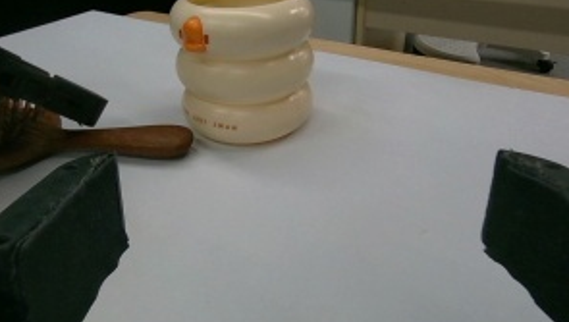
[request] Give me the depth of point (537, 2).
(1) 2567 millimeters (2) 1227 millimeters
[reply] (2)
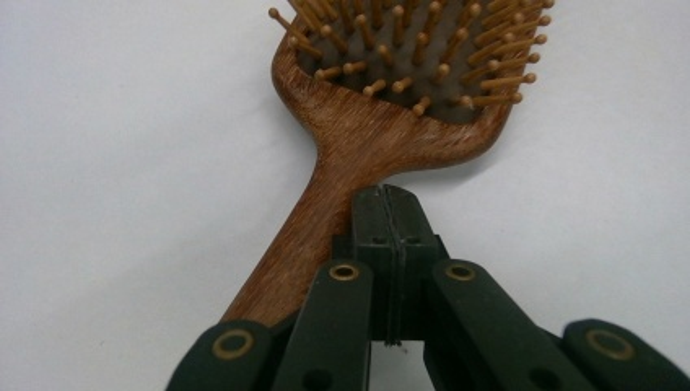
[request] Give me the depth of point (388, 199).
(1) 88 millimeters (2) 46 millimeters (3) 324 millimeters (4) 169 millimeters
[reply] (1)
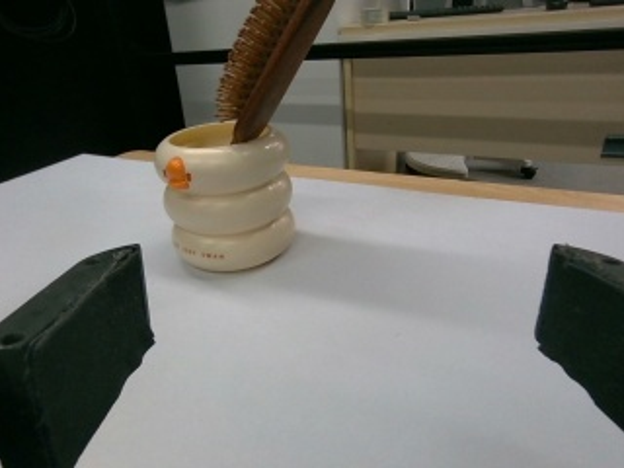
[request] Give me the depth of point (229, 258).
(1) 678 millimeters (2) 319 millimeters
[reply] (2)
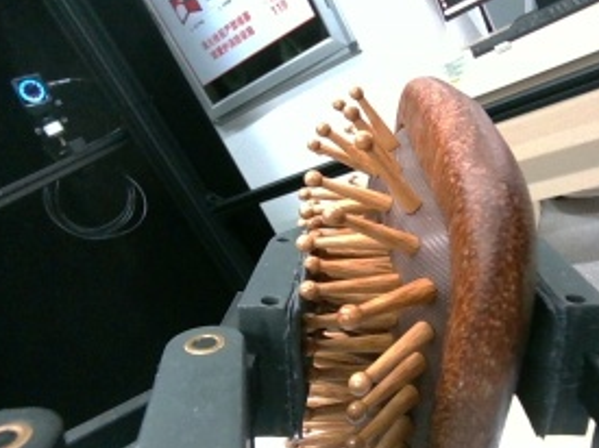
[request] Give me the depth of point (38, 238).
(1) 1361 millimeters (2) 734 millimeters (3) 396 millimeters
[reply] (1)
